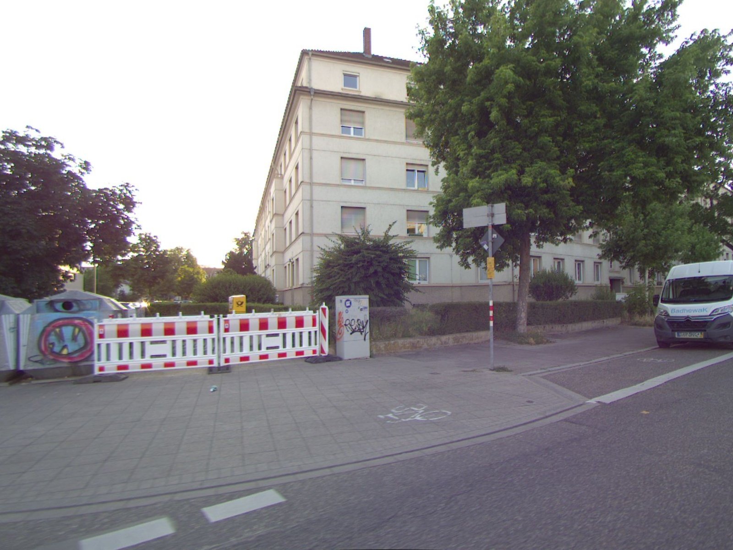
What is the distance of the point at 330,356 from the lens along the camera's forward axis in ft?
33.7

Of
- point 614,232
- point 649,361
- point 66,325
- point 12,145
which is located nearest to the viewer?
point 66,325

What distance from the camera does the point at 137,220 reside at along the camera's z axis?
21.2m

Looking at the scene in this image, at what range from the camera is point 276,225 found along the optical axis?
37993 millimetres

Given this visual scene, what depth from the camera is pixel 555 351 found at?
449 inches

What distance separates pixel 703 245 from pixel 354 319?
26.1 meters

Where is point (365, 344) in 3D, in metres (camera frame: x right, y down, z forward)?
(-0.02, 1.59, 10.79)

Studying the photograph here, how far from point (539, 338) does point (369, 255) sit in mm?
6402

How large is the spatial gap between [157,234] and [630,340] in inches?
1773

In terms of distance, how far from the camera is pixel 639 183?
10930 mm

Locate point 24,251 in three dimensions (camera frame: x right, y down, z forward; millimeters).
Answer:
(-12679, -837, 17527)

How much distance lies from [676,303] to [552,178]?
5.30m

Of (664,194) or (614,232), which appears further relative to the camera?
(614,232)

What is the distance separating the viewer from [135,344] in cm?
1555

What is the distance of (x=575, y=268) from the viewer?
34.3 meters

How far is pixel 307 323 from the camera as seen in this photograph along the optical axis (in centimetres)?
1018

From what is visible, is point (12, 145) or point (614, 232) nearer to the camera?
point (12, 145)

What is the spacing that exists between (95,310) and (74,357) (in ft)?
2.87

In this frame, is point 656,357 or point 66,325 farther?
point 656,357

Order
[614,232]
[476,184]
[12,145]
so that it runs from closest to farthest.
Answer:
[476,184] < [12,145] < [614,232]

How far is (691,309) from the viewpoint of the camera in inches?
464

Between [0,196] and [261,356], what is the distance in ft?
42.2

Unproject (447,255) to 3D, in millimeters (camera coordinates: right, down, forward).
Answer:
(5569, -1284, 30367)
